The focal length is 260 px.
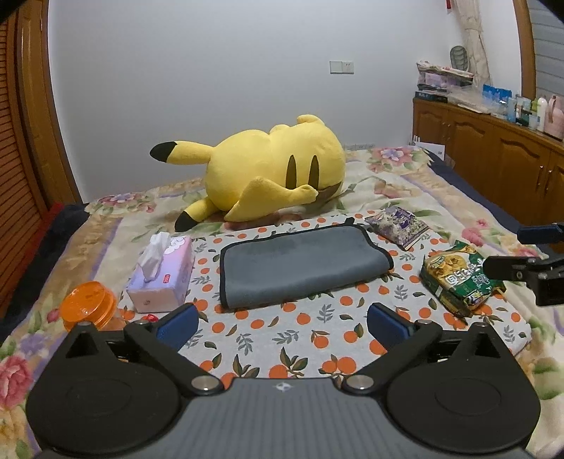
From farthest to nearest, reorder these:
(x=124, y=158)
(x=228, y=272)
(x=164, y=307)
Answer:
1. (x=124, y=158)
2. (x=228, y=272)
3. (x=164, y=307)

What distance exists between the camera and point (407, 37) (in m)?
1.326

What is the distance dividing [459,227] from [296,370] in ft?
1.862

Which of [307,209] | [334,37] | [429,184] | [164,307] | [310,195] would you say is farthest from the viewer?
[334,37]

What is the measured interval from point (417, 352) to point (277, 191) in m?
0.550

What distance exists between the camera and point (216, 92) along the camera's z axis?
1400 mm

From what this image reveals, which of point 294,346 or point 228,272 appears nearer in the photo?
point 294,346

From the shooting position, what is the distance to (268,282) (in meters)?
0.430

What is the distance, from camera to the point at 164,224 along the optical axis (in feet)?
2.371

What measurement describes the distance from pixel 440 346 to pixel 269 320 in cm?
32.3

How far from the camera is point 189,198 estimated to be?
0.845m

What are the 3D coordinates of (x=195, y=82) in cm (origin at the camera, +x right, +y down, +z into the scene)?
(-55.0, -99.8, 133.2)

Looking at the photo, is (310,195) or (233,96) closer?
(310,195)

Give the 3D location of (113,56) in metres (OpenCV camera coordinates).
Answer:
(-1.091, -1.194, 1.072)

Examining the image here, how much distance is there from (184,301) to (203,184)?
1.974 feet

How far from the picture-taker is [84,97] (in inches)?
45.42

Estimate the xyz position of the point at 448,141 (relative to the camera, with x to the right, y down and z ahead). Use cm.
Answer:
(108.4, -67.5, 139.0)

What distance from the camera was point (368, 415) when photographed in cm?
4.7

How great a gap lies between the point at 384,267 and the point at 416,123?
1.787 metres

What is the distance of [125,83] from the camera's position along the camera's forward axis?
1205 mm

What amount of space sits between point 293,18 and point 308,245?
158.3cm

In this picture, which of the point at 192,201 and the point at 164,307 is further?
the point at 192,201

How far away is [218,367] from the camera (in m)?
0.320
